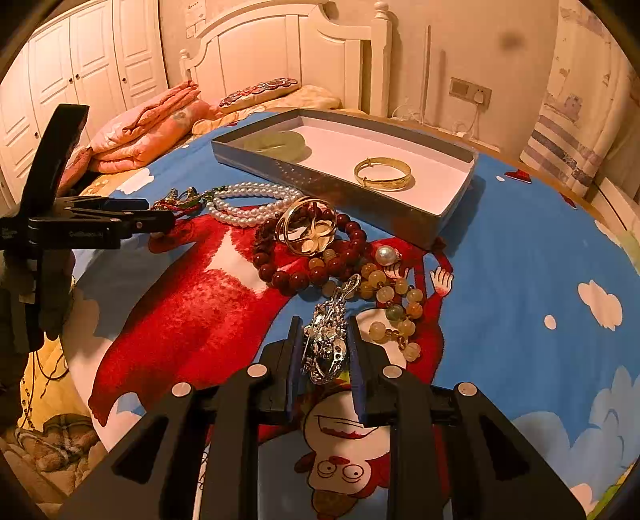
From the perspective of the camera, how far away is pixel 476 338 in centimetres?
12.1

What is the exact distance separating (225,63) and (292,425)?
175.5 centimetres

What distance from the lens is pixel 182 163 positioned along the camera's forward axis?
12.00 inches

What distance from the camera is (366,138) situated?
31.2cm

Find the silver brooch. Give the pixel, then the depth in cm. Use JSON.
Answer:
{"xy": [326, 344], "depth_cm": 11.1}

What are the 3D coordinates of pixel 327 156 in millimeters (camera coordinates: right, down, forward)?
(6, -128, 274)

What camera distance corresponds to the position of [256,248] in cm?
16.6

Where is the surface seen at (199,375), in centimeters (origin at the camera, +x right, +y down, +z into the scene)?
(-6.7, 6.1, 11.3)

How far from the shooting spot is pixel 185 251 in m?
0.18

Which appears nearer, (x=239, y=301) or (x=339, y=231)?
(x=239, y=301)

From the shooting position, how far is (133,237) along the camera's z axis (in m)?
0.20

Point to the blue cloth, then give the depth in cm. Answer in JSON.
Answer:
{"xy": [520, 260], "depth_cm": 15.8}

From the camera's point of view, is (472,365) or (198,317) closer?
(472,365)

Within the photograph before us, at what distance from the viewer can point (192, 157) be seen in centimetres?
31.6

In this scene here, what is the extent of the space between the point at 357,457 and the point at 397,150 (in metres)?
0.32

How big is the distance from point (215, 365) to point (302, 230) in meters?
0.11

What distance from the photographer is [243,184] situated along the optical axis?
9.06 inches

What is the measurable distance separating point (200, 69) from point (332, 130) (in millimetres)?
1684

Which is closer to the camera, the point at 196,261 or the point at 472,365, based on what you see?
the point at 472,365
